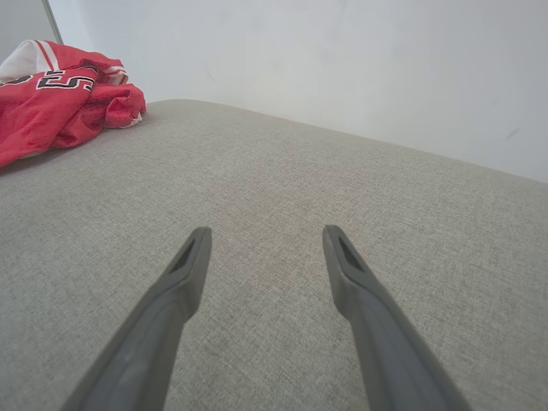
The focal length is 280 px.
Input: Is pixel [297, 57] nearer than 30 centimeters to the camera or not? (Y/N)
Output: N
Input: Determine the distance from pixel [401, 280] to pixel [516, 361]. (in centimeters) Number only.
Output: 5.7
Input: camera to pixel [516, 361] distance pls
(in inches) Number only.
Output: 4.3
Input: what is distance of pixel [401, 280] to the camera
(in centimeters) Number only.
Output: 14.7
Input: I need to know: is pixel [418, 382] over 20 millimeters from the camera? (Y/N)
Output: Y
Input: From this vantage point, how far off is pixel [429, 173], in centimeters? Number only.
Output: 24.9
